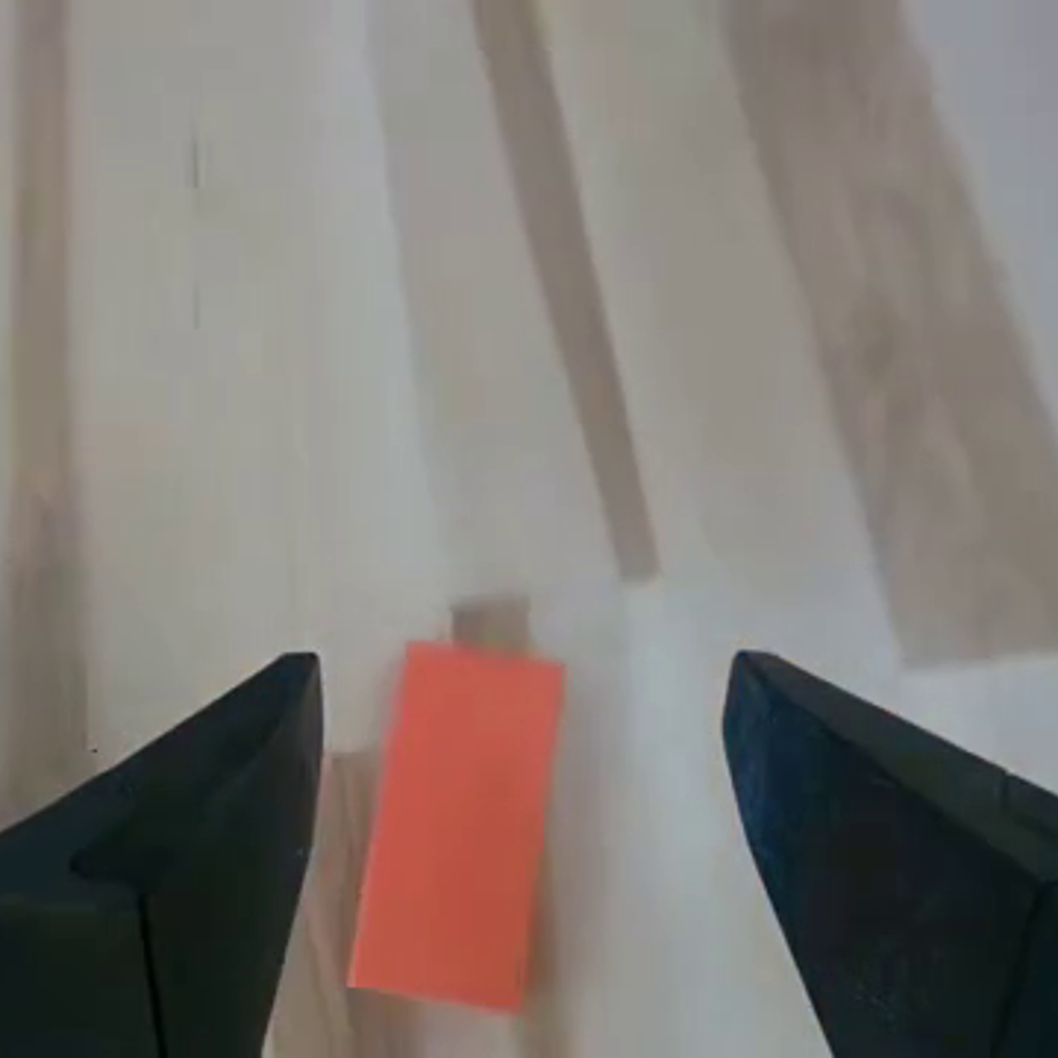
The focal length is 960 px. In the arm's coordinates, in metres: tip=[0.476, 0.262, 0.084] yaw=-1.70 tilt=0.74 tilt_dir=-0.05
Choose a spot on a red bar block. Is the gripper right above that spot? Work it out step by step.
Red bar block: at (456, 824)
Spot straight below the gripper: (524, 773)
Gap right in the picture ≈ -0.012 m
Gap up in the picture ≈ -0.009 m
Picture right, in the arm's axes = (cos(yaw), sin(yaw)) = (cos(-1.70), sin(-1.70)) = (-0.129, -0.992)
Picture up, in the arm's axes = (-sin(yaw), cos(yaw)) = (0.992, -0.129)
Move = gap right × picture right + gap up × picture up = -0.012 × (-0.129, -0.992) + (-0.009) × (0.992, -0.129) = (-0.007, 0.013) m
Goal = tip + move = (0.476, 0.262) + (-0.007, 0.013) = (0.469, 0.275) m
Distance to move = √((-0.007)² + 0.013²) = 0.015 m
Lined up (within 0.02 m)? 0.015 < 0.02, so yes
